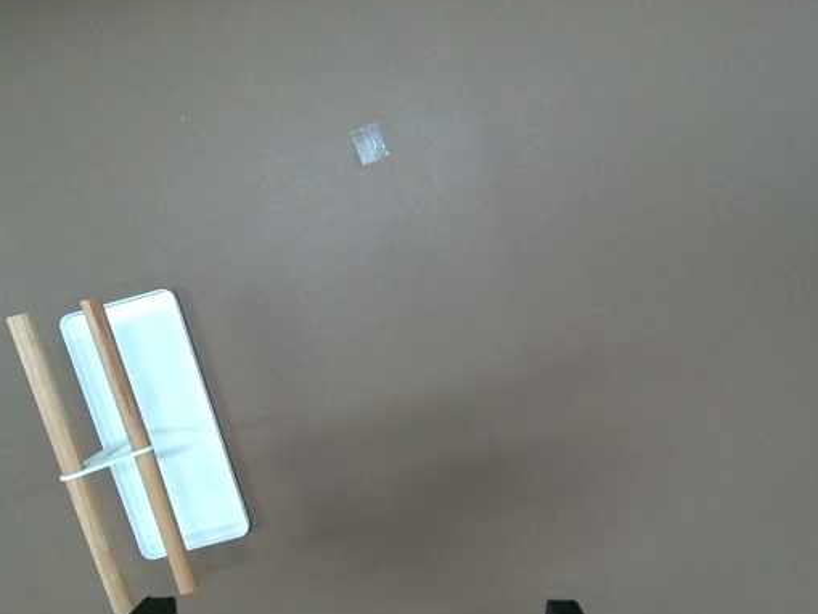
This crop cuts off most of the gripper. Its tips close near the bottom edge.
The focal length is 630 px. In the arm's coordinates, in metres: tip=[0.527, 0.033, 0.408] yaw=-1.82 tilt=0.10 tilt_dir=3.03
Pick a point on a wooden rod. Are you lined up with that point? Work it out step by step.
Wooden rod: pixel (21, 327)
Going straight down, the gripper lands at: (386, 358)
Offset right in the picture ≈ -0.252 m
Offset up in the picture ≈ 0.048 m
Picture right, in the arm's axes = (cos(yaw), sin(yaw)) = (cos(-1.82), sin(-1.82)) = (-0.247, -0.969)
Picture up, in the arm's axes = (-sin(yaw), cos(yaw)) = (0.969, -0.247)
Move = offset right * picture right + offset up * picture up = -0.252 * (-0.247, -0.969) + 0.048 * (0.969, -0.247) = (0.109, 0.232) m
Target = tip + move = (0.527, 0.033) + (0.109, 0.232) = (0.636, 0.265) m
Length of the move = sqrt(0.109^2 + 0.232^2) = 0.256 m
Lined up (within 0.02 m)? 0.256 >= 0.02, so no
